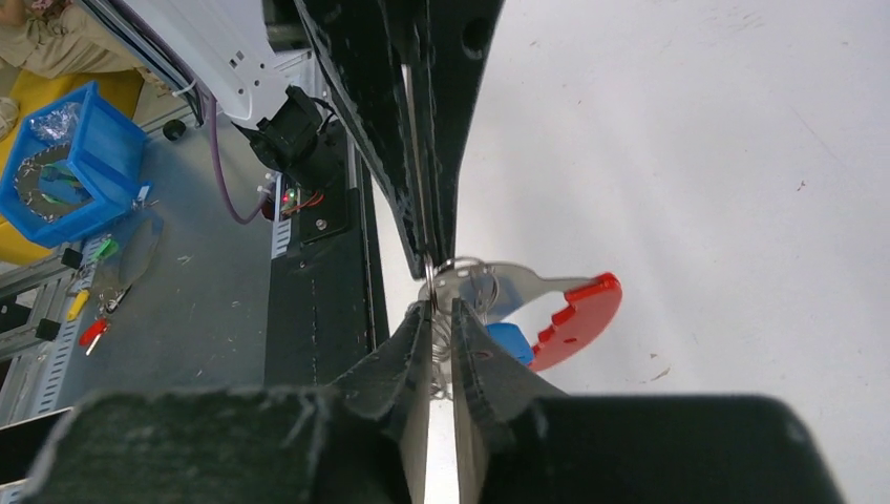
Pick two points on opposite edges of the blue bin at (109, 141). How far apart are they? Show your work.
Physical span ≈ 24.4 cm
Edge pixels: (14, 226), (125, 117)
Span in pixels = sqrt((125 - 14)^2 + (226 - 117)^2) = 156 px
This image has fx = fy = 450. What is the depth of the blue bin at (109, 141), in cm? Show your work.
Distance from the camera = focal length * physical span / span in pixels = 450 * 24.4 / 156 = 70.4 cm
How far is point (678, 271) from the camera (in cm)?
40.1
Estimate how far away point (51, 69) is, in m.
2.261
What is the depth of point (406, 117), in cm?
12.1
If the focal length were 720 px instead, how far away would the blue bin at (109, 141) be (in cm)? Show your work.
Distance from the camera = focal length * physical span / span in pixels = 720 * 24.4 / 156 = 112.6 cm
